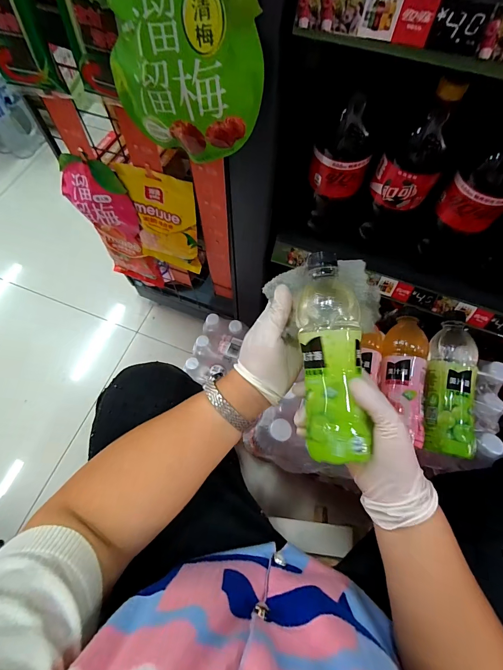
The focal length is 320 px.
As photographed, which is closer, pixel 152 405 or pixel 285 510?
pixel 152 405

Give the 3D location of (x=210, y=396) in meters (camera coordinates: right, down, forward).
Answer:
(-0.042, 0.063, 0.328)

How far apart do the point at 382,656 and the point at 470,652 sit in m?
0.087

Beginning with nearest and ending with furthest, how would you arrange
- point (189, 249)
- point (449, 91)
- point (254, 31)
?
1. point (254, 31)
2. point (449, 91)
3. point (189, 249)

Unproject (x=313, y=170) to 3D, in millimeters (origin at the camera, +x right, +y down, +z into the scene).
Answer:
(87, -231, 446)

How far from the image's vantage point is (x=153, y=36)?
0.290 metres

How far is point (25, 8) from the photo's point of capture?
32.6 centimetres

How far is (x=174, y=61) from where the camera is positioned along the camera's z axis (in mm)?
299

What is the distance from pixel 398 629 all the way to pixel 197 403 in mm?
288

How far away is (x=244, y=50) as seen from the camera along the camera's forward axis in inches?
11.51

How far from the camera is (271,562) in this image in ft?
1.145

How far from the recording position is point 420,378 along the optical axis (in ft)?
1.447

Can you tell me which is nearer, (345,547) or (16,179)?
(345,547)

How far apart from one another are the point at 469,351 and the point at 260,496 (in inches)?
24.64

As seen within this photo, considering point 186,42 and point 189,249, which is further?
point 189,249

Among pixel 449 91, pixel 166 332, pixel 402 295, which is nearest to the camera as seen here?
pixel 449 91

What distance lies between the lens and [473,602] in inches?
10.80

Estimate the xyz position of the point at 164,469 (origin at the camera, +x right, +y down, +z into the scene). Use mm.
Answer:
(-83, 129, 304)

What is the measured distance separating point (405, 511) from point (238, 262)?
0.486m

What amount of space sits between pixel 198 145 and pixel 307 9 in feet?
0.518

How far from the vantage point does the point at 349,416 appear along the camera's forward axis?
301 mm

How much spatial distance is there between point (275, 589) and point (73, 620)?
0.184m

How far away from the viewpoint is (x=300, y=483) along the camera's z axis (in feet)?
2.746
